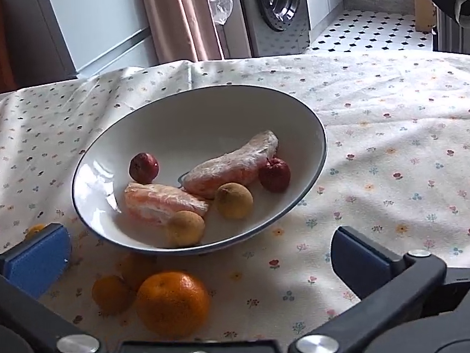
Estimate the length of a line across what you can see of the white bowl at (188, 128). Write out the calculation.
True size ≈ 20.1 cm
Edges: (77, 211), (323, 129)
Size in the image = √((323 - 77)² + (211 - 129)²) = 259 px
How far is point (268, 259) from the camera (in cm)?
26.3
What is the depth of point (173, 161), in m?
0.375
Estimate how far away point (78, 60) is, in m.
1.119
